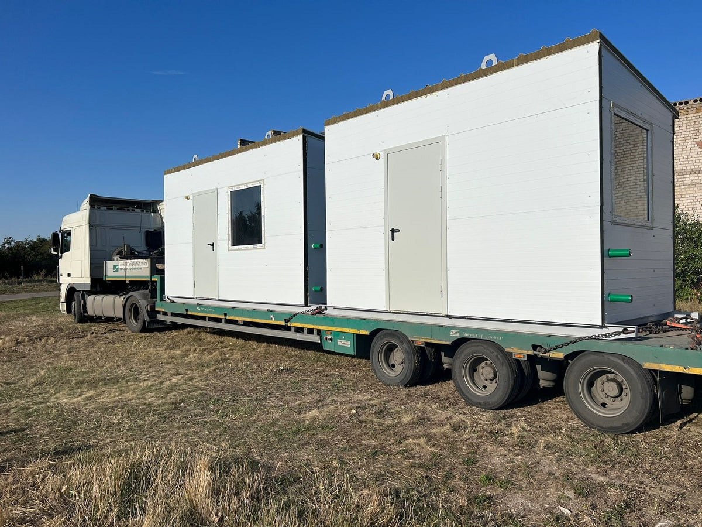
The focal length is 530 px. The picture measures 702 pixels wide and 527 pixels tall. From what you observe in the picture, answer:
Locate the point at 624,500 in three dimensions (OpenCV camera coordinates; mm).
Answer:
(1732, 1502, 3334)

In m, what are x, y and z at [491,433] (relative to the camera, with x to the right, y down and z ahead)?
(1.23, 1.49, 4.62)

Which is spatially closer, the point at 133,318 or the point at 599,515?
the point at 599,515

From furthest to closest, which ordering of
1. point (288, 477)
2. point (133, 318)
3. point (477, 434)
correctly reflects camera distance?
point (133, 318) → point (477, 434) → point (288, 477)

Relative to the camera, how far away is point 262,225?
318 inches

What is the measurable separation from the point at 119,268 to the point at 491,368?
10.1 metres

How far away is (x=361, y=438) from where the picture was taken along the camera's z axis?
15.0ft

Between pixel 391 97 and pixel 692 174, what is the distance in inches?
530

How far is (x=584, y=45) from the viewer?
4.64m

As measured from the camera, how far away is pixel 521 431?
462 centimetres

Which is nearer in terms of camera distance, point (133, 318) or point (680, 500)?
point (680, 500)

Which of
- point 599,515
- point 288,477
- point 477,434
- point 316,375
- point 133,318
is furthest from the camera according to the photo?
point 133,318

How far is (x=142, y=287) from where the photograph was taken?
12344 millimetres

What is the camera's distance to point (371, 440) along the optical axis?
4.54 meters

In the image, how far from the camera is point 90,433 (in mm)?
4828

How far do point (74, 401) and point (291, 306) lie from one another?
3.00 meters

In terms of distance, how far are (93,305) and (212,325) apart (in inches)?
239

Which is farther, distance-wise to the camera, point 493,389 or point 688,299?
point 688,299

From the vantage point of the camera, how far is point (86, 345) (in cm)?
1027

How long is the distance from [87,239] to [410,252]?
10.2m

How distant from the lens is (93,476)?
3475 mm

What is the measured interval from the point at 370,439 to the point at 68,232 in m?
12.7

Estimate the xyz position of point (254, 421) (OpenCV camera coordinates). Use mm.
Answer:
(-939, 1535, 5105)
